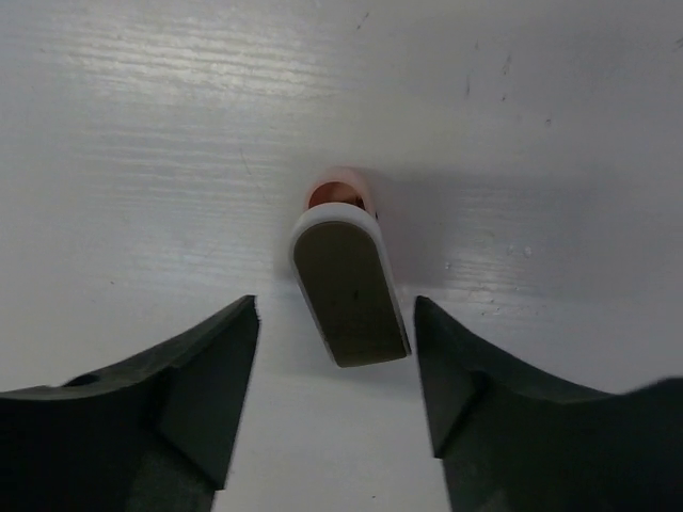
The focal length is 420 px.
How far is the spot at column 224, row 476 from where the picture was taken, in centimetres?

11.1 centimetres

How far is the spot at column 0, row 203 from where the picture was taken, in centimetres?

15.9 centimetres

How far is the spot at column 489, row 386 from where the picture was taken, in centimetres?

7.3 centimetres

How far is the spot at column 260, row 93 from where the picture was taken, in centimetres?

13.6 centimetres

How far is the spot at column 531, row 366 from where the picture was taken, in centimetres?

8.7 centimetres

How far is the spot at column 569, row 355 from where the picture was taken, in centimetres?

16.7 centimetres

